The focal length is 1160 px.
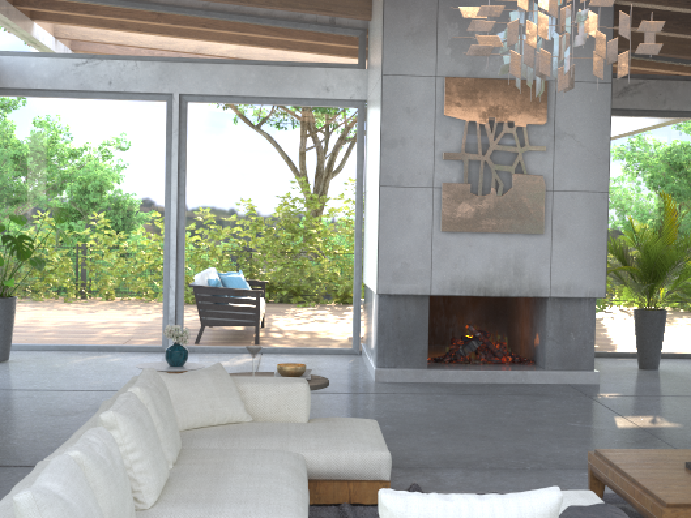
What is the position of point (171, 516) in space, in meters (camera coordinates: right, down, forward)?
(-0.63, 0.94, 4.26)

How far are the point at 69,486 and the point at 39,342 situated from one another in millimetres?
9143

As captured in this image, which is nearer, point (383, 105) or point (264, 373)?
point (264, 373)

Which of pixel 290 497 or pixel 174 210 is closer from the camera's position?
pixel 290 497

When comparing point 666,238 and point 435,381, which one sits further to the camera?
point 666,238

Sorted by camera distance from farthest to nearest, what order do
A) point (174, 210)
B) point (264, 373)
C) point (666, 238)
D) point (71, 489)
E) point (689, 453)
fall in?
point (174, 210)
point (666, 238)
point (264, 373)
point (689, 453)
point (71, 489)

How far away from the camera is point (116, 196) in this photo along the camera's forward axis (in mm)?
12123

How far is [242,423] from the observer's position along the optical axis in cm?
612

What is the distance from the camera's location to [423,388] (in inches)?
385

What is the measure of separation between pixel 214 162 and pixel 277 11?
1.71m

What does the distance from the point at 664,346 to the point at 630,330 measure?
42cm

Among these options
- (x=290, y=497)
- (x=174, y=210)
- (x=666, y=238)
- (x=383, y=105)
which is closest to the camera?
(x=290, y=497)

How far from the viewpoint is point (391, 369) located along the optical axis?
10.1m

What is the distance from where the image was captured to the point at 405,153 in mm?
10077

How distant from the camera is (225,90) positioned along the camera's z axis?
12.1 metres

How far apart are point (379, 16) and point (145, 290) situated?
152 inches

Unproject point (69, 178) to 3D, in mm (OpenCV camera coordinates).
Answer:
(-2831, -835, 12098)

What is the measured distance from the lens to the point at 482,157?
1007 cm

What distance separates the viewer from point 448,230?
10.1 m

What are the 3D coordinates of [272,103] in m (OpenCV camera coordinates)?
(-0.76, -1.62, 12.12)

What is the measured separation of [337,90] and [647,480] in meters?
8.00

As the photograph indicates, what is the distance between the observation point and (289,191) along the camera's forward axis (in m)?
12.2

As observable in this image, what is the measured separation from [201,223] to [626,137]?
4615 millimetres
